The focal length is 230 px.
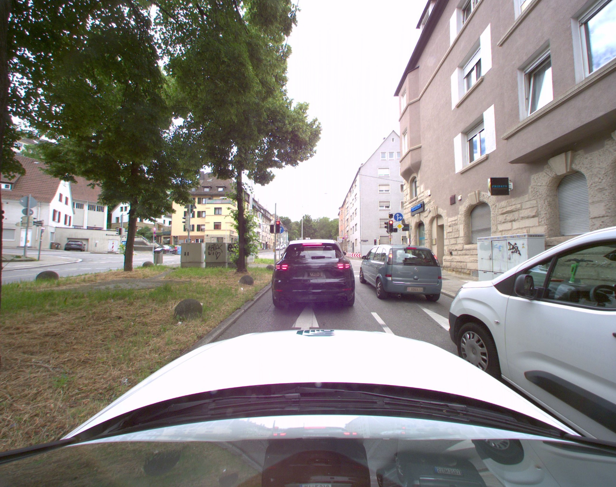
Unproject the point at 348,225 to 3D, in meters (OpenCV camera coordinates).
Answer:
(8.02, -3.76, 51.44)

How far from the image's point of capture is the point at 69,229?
33885 millimetres

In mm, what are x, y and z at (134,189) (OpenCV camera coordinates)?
(-7014, -2066, 9101)

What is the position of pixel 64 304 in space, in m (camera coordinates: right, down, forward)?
(-4.76, 1.18, 4.43)

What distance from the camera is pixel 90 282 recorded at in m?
7.64

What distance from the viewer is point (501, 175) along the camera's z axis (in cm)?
848

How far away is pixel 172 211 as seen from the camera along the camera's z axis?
917 centimetres

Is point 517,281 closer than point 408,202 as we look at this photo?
Yes

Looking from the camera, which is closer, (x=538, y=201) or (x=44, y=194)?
(x=538, y=201)

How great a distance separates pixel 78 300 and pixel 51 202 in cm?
4123

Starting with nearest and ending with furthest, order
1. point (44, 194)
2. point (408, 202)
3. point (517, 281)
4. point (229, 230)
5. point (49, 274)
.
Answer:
point (517, 281), point (49, 274), point (408, 202), point (44, 194), point (229, 230)

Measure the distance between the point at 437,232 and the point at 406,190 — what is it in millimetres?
5281

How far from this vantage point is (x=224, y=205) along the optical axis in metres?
47.3

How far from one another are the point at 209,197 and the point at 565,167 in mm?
54093

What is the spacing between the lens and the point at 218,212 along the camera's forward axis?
47712mm

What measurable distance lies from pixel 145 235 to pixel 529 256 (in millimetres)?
68649

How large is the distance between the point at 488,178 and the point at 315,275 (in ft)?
24.9

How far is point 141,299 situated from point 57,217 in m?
44.3

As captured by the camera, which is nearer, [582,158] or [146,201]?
[582,158]

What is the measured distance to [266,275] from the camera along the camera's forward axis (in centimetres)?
1030

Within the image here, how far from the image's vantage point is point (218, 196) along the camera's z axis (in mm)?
50737

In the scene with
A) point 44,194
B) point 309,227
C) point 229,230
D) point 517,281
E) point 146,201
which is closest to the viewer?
point 517,281

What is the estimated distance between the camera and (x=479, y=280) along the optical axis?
9.13 ft
